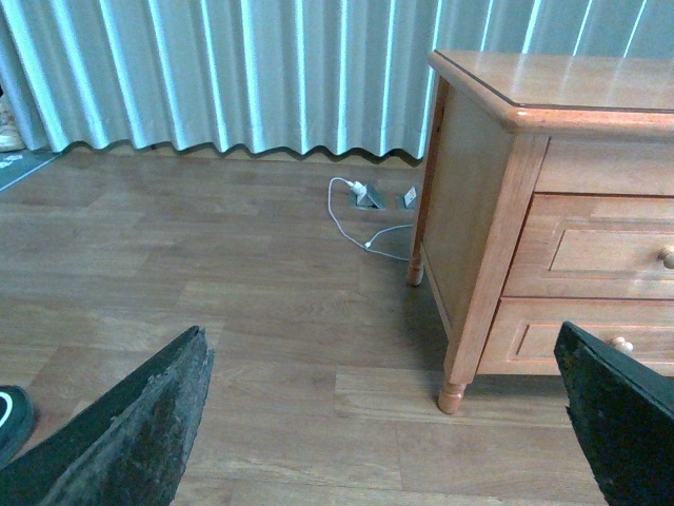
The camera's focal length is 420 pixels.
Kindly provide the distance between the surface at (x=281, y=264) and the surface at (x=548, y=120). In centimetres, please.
The surface at (x=281, y=264) and the surface at (x=548, y=120) sit about 78.8 cm from each other.
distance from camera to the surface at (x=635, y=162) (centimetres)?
From where the picture was taken, the surface at (x=635, y=162) is about 44.0 cm away.
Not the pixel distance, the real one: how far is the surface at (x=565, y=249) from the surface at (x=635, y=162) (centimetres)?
Measured in 3D, the distance from the surface at (x=565, y=249) to the surface at (x=635, y=162) is 11.8 cm.
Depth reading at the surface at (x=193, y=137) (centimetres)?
In this image, the depth of the surface at (x=193, y=137) is roughly 167.4 cm.
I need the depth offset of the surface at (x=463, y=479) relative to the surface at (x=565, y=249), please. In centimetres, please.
With the surface at (x=565, y=249) set to zero depth, the surface at (x=463, y=479) sits at 11.5 cm.
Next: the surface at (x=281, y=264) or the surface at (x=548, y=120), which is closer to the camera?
Comparing how far the surface at (x=281, y=264) and the surface at (x=548, y=120) are from the camera, the nearer is the surface at (x=548, y=120).
